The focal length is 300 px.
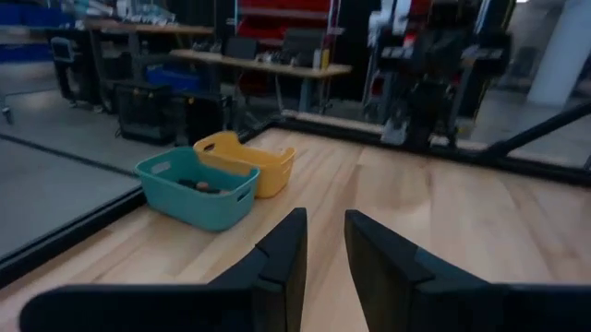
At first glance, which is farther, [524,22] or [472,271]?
[524,22]

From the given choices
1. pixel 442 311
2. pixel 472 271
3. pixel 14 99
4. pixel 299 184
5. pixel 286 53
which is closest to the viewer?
pixel 442 311

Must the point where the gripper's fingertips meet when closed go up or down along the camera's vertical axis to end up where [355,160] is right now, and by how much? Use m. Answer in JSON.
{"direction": "up", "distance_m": 0.037}

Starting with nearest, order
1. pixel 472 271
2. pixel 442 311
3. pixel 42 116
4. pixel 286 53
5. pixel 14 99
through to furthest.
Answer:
pixel 442 311
pixel 472 271
pixel 286 53
pixel 42 116
pixel 14 99

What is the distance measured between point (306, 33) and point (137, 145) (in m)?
1.837

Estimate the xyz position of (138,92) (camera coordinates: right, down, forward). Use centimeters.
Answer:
(-138.9, -67.0, 258.9)

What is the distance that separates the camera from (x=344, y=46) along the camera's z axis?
10.751 feet

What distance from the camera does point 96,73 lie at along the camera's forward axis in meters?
3.275

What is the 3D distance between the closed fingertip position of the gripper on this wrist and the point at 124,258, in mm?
307

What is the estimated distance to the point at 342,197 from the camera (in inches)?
19.09

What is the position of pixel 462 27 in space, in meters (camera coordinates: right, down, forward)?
(0.253, -0.219, 0.456)

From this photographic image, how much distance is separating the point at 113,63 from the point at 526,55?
4968mm

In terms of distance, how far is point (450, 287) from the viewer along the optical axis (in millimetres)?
55

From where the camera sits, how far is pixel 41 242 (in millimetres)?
315

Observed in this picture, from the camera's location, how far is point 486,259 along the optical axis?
371 millimetres

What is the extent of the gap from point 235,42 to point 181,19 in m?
1.231

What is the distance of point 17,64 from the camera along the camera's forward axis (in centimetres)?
376.7

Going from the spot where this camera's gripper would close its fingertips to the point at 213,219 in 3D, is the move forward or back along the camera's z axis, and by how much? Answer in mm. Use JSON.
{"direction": "forward", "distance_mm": 259}

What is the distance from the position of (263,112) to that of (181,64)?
1079 millimetres

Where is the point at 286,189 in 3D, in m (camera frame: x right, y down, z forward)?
(-0.018, 0.033, 0.497)

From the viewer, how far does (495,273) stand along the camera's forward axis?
0.349 meters

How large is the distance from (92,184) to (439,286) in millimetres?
2420

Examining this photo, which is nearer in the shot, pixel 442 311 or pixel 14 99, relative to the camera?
pixel 442 311

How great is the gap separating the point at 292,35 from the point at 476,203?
263.2cm

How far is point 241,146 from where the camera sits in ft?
1.775

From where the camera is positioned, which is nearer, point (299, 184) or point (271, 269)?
point (271, 269)

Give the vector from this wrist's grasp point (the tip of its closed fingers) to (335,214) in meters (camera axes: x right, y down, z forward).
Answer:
(0.046, 0.047, 0.331)
